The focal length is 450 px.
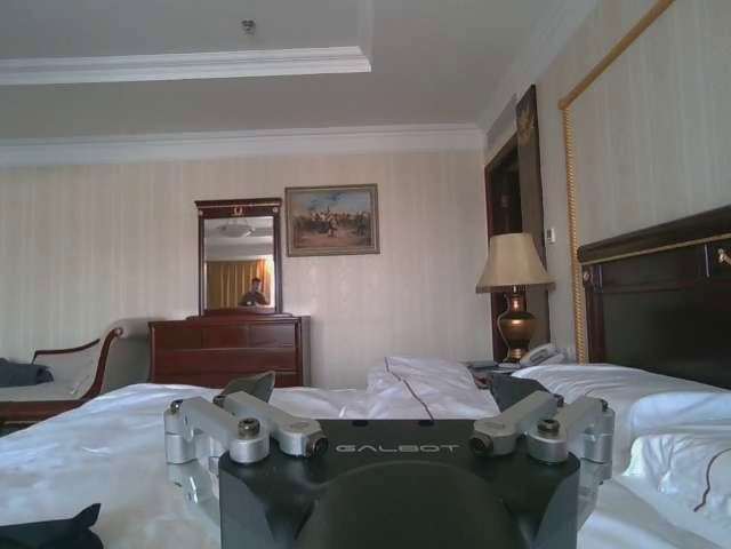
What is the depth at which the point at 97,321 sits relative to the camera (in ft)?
12.00

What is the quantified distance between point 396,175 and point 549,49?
1.55 meters

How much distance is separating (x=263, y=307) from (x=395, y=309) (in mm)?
1071

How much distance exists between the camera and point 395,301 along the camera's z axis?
143.23 inches

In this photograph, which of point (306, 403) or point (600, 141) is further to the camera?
point (600, 141)

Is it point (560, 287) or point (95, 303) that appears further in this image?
point (95, 303)

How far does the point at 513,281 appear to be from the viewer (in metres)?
2.30

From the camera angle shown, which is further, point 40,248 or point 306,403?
point 40,248

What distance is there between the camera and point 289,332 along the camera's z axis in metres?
3.21

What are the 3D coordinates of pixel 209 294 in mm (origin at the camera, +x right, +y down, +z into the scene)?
(-1219, 142, 3626)

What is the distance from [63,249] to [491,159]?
11.678 feet

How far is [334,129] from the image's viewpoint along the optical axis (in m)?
3.72

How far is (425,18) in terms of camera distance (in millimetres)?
2362

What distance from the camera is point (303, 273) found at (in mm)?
3665

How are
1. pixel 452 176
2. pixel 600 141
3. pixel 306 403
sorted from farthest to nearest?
pixel 452 176, pixel 600 141, pixel 306 403

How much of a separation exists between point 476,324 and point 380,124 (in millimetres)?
1803

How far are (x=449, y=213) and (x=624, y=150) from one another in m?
1.96

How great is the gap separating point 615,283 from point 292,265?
246.9 cm

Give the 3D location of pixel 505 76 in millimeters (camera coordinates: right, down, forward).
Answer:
(963, -1331, 2951)

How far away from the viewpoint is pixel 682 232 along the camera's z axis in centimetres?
135.9

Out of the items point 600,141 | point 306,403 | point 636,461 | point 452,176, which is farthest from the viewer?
point 452,176

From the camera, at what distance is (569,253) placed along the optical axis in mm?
2226

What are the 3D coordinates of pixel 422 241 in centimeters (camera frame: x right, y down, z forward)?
(50.6, -28.7, 366.7)
